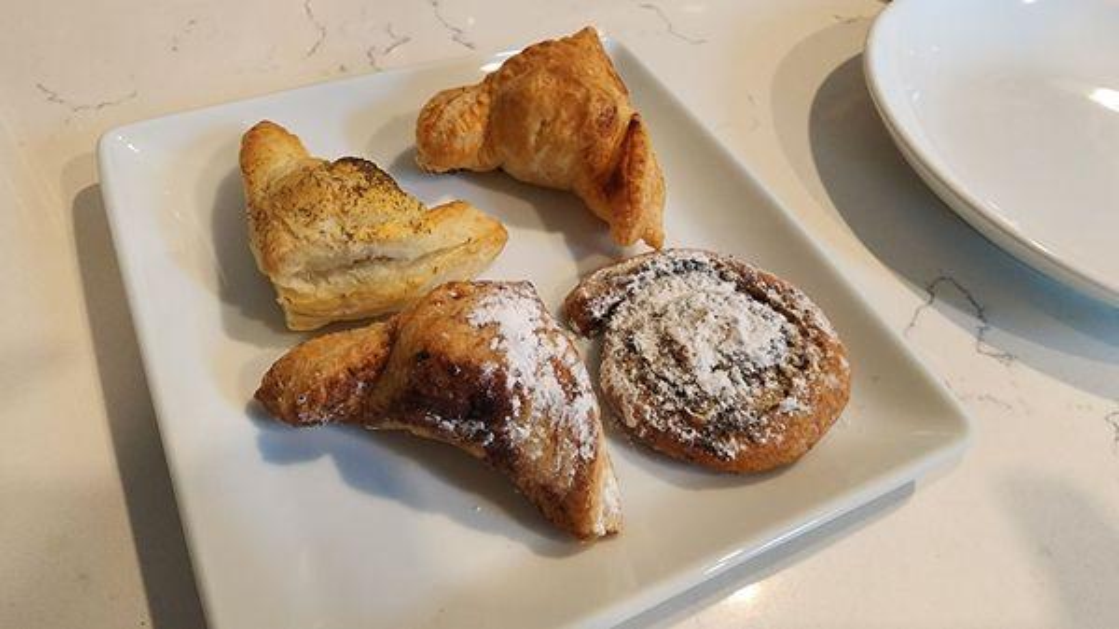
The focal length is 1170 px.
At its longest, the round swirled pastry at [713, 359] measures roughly four inches.
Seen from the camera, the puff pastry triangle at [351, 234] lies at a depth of sixteen inches.
